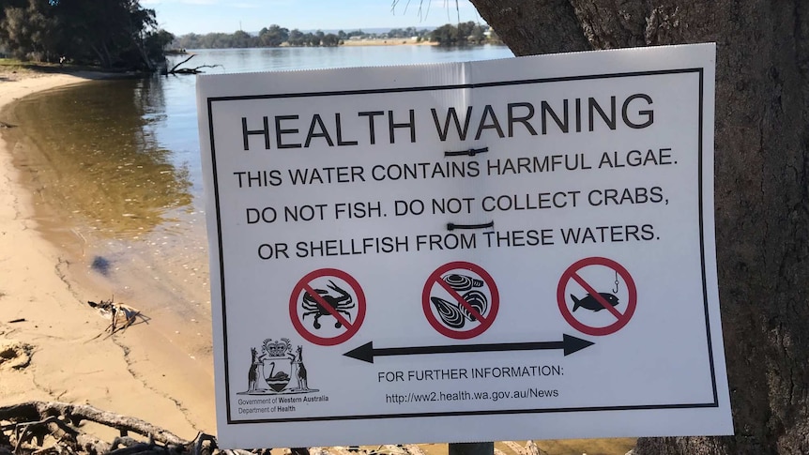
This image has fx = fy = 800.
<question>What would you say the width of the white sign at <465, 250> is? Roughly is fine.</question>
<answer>59 cm</answer>
